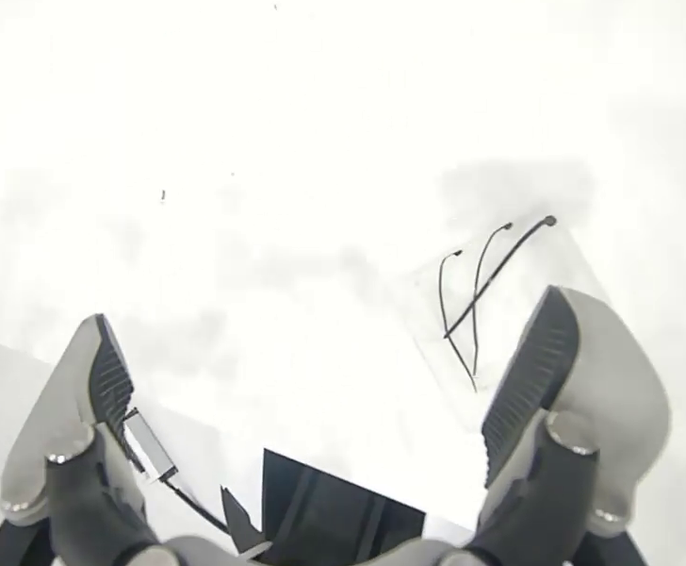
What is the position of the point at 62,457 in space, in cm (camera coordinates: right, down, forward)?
(-5.4, 3.3, 7.5)

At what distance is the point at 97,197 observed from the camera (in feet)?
1.239

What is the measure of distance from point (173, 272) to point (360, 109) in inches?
8.28

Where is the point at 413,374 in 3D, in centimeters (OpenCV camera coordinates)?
(4.6, 6.2, 28.9)

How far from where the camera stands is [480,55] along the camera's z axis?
0.751 feet

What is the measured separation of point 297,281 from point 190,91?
16.5cm

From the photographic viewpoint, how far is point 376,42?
24.8cm

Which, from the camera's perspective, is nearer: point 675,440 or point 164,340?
point 675,440

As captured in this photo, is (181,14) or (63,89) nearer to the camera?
(181,14)

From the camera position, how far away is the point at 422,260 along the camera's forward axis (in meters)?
0.268

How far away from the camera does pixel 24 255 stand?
0.448 metres

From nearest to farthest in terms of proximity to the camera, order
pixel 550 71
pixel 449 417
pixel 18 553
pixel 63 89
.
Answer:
pixel 18 553, pixel 550 71, pixel 449 417, pixel 63 89

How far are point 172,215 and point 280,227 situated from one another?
0.107 meters

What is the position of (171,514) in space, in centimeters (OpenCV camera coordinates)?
(-65.6, 88.0, 153.2)

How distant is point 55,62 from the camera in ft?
1.188

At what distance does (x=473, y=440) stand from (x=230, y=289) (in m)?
0.210

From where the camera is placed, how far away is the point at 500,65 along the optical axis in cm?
22.7

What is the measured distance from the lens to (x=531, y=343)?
0.099 meters

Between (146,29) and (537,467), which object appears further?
(146,29)

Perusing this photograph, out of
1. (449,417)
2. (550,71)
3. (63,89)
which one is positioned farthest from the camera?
(63,89)

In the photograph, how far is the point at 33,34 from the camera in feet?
1.200

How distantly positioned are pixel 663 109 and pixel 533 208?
6.6cm

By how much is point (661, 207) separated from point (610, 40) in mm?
82
